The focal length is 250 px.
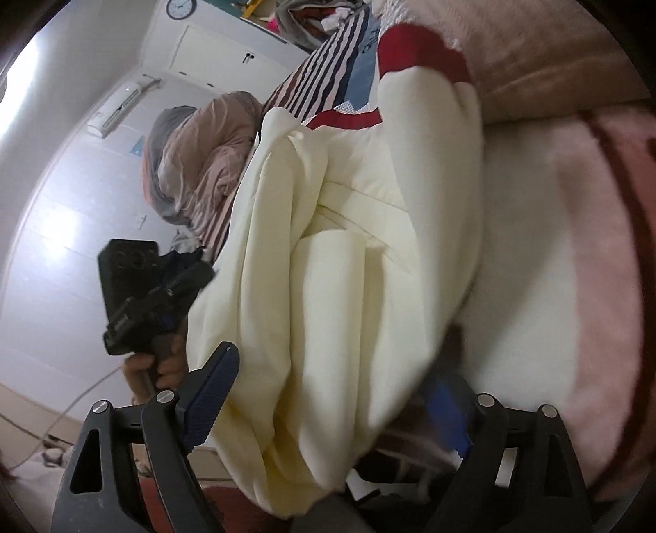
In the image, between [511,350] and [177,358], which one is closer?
[511,350]

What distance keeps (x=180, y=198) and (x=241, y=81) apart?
2946mm

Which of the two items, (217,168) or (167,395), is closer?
(167,395)

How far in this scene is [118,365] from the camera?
5.500 ft

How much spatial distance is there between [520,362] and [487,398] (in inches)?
0.96

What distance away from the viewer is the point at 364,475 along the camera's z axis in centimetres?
12.0

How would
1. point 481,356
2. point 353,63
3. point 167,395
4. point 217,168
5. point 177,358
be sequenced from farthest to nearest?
1. point 217,168
2. point 353,63
3. point 177,358
4. point 481,356
5. point 167,395

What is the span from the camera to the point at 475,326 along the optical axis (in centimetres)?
9.6

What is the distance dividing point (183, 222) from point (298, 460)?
3.706 ft

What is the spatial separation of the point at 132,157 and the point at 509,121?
3262mm

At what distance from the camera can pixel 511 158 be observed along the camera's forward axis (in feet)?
0.306

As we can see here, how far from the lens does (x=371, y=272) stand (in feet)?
0.387

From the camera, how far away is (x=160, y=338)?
0.209 metres

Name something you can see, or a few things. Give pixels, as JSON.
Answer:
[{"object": "white air conditioner", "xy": [119, 107]}, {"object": "white door", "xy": [230, 53]}, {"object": "round wall clock", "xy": [181, 7]}]

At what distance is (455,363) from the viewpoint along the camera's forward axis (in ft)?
0.323

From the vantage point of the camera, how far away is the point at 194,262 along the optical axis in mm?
534

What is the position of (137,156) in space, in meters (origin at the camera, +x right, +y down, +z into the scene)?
(-2.129, -1.417, 2.068)

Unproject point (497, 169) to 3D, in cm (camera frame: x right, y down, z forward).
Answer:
(9.2, -5.7, 10.0)
